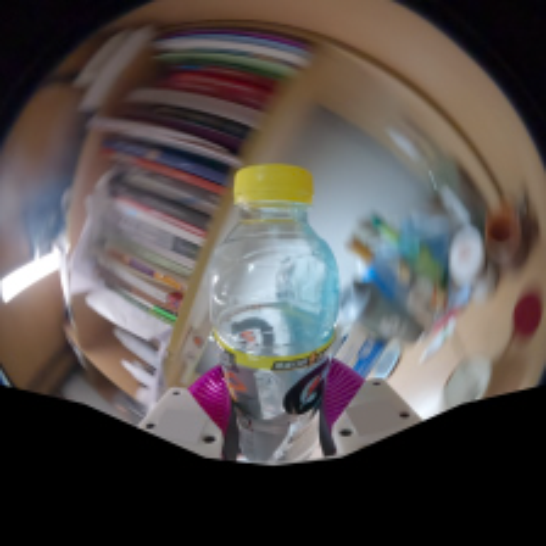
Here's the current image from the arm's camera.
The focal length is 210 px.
closer: point (400, 113) or point (388, 374):
point (400, 113)
closer: the bookshelf near (159, 171) or point (149, 266):
bookshelf near (159, 171)
closer: point (220, 162) or point (176, 264):
point (220, 162)
depth at point (435, 149) (centimeters):
25.5
point (366, 296) z distance from camera (centimeters):
36.6
dist the bookshelf near (159, 171) to point (220, 162) (centimeters):
10.7
point (388, 374) → point (366, 296) length (centimeters):
23.0
